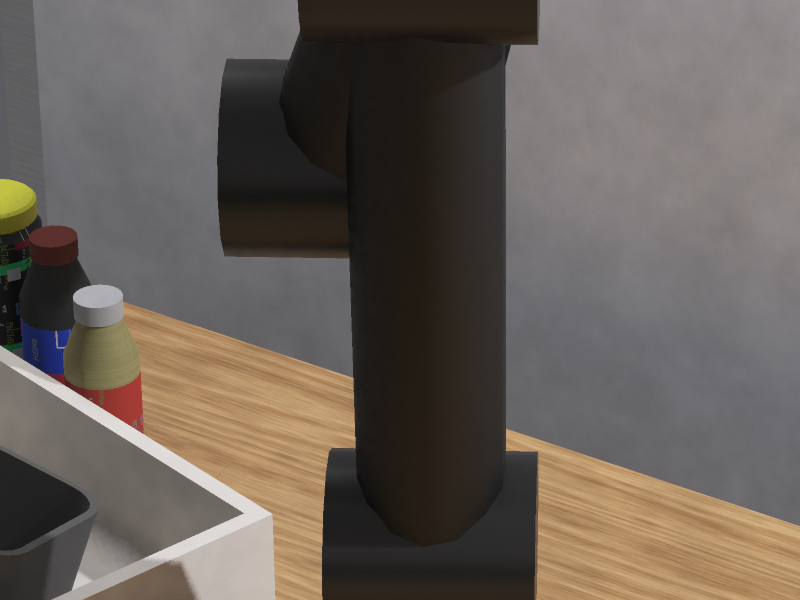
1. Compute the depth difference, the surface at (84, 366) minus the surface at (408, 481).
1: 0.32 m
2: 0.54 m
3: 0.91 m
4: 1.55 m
1: 0.32 m
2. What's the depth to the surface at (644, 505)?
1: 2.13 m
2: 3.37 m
1: 2.13 m
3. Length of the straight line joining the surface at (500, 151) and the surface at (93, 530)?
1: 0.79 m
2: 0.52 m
2: 0.52 m
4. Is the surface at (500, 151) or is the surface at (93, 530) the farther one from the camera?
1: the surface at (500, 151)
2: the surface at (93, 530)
2: the surface at (93, 530)
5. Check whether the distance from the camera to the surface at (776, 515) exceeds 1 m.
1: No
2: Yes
2: Yes
